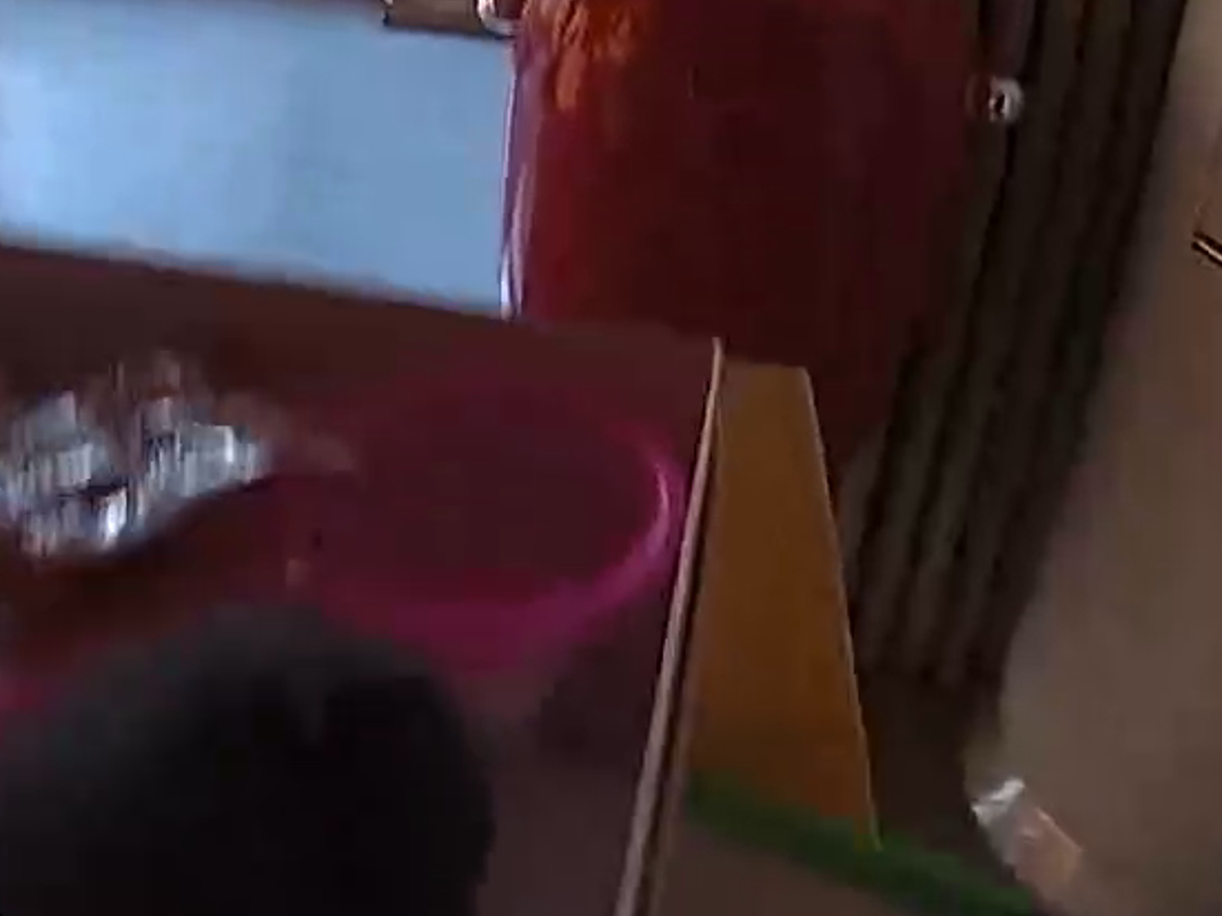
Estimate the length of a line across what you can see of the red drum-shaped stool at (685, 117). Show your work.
Physical span ≈ 27.0 cm
Opposite edges: (511, 36), (955, 244)
Span in pixels = √((955 - 511)² + (244 - 36)²) = 490 px
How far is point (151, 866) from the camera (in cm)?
20.5
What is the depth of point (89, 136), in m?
2.07
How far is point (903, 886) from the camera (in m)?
0.28
